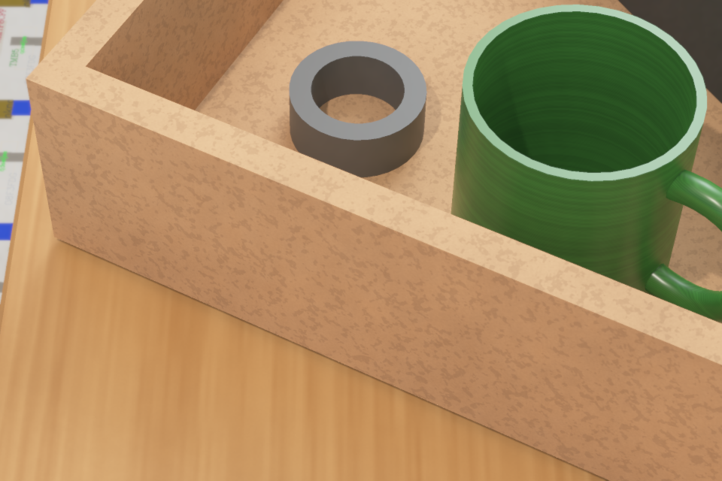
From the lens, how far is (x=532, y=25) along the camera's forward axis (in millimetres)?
552

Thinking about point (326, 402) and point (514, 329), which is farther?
point (326, 402)

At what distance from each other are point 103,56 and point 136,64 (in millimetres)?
24

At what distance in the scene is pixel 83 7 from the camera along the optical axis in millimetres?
670

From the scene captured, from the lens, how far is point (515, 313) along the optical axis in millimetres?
504

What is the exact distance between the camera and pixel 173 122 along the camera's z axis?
52.8 centimetres

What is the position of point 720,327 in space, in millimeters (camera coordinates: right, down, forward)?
(97, 23, 484)

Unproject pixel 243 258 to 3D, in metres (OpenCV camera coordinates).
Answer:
(-0.036, 0.005, 0.551)

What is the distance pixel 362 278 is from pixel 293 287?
3.0 cm

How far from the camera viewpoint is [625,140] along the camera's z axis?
1.922 ft

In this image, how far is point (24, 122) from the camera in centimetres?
181.8

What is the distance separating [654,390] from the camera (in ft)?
1.635

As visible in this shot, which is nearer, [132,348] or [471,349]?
[471,349]

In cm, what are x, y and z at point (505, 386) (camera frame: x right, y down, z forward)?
(4.3, 4.3, 53.2)

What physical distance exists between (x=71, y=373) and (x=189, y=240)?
5.6 cm

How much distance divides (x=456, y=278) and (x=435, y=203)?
10.2 cm

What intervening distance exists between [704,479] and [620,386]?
4.0cm

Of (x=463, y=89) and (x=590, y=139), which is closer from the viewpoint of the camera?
(x=463, y=89)

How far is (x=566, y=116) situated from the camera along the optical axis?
588 millimetres

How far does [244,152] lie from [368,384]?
91mm

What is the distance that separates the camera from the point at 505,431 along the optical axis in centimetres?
54.9
